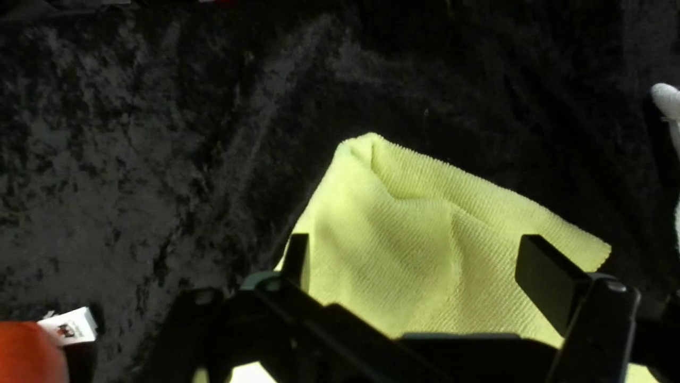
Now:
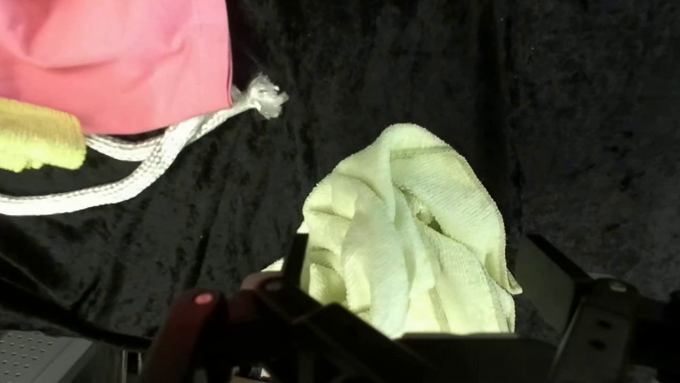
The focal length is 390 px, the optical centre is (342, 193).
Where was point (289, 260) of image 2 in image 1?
on the gripper
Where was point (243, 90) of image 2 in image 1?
out of view
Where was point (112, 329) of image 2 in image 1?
out of view
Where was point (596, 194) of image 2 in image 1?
out of view
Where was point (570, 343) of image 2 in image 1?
on the gripper
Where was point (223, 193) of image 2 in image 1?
out of view
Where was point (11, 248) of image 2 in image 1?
out of view
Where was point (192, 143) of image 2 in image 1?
out of view
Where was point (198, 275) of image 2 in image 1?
out of view
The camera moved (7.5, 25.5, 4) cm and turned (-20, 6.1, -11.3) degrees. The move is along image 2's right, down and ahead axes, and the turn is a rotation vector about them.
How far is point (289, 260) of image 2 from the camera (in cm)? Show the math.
Same point in image 1: it moves with the camera, so can't triangulate
Depth ≈ 13.1 cm
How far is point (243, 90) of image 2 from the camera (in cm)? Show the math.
Same point in image 1: out of view, so can't triangulate
Depth ≈ 24.9 cm
